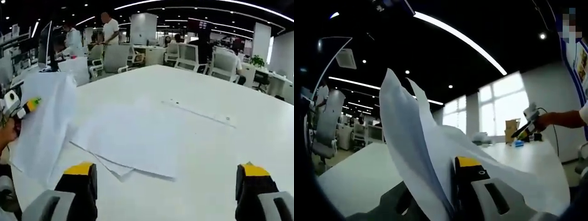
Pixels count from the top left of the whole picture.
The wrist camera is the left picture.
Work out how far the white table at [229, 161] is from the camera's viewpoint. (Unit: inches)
approx. 9.5 inches
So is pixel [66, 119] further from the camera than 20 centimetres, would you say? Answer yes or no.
yes
